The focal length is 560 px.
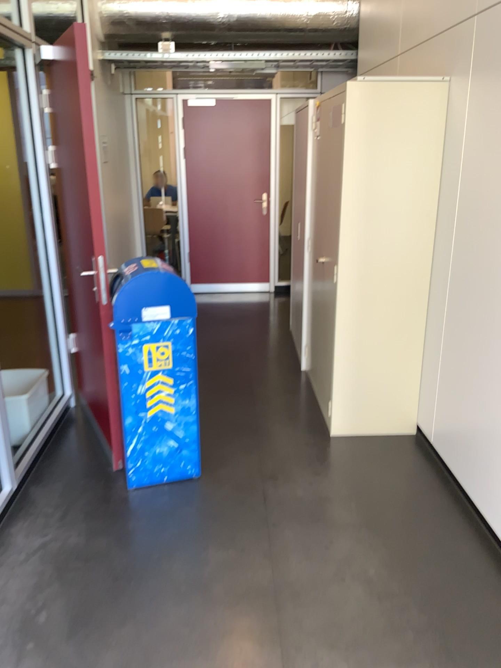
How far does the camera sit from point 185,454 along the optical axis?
2.78 meters

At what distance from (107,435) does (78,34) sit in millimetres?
1897

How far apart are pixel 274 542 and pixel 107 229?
166 cm

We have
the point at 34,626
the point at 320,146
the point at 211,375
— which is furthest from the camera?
the point at 211,375

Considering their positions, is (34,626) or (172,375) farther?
(172,375)

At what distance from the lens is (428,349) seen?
3.02m

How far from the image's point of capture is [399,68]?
338 centimetres

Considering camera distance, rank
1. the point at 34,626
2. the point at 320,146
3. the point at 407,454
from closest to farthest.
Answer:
1. the point at 34,626
2. the point at 320,146
3. the point at 407,454

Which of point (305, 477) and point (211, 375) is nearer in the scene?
point (305, 477)

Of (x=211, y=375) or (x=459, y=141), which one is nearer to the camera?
(x=459, y=141)

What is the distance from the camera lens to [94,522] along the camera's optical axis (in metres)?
2.52

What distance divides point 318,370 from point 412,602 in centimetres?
164

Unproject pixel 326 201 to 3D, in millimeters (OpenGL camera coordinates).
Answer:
(395, 646, -2877)

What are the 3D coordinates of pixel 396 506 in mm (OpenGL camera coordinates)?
(691, -843, -2629)

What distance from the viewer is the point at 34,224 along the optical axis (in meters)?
3.15

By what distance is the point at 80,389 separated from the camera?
321 centimetres

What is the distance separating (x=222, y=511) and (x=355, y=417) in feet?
3.34

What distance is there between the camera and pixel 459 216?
259 centimetres

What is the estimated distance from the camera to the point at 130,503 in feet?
8.71

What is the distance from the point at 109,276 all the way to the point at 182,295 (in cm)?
38

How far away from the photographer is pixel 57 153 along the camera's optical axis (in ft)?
10.4

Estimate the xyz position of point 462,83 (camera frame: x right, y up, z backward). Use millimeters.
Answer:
(936, 1071, -2465)

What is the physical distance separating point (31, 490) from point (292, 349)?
2495 mm
